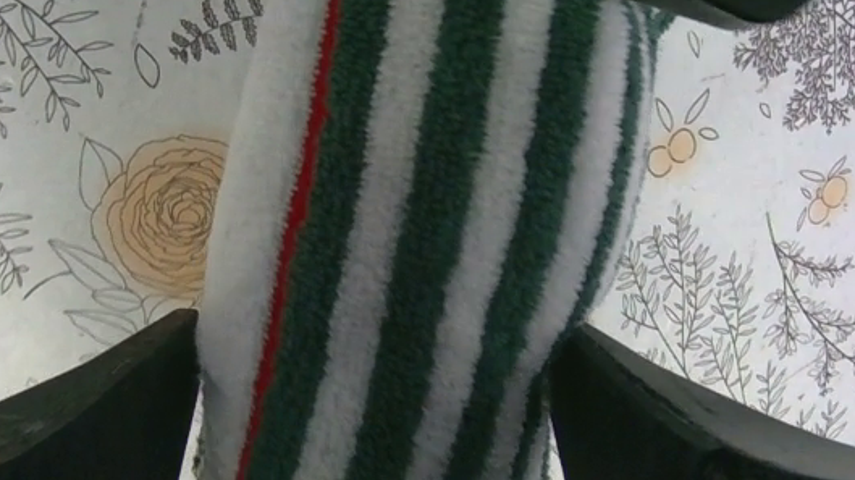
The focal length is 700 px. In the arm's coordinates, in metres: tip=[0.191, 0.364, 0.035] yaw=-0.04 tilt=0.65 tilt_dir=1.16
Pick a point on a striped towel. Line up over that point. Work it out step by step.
Striped towel: pixel (430, 186)
Where the gripper would land: (369, 321)
Error right in the image ~ 0.001 m
Error up in the image ~ 0.036 m
Image right, in the arm's axes = (cos(yaw), sin(yaw)) = (cos(-0.04), sin(-0.04)) = (0.999, -0.040)
Image up, in the arm's axes = (-sin(yaw), cos(yaw)) = (0.040, 0.999)
Move = error right * image right + error up * image up = 0.001 * (0.999, -0.040) + 0.036 * (0.040, 0.999) = (0.002, 0.036) m
Goal = tip + move = (0.191, 0.364) + (0.002, 0.036) = (0.193, 0.400) m
Length of the move = sqrt(0.002**2 + 0.036**2) = 0.036 m
Lined up already (within 0.02 m)? 0.036 >= 0.02, so no
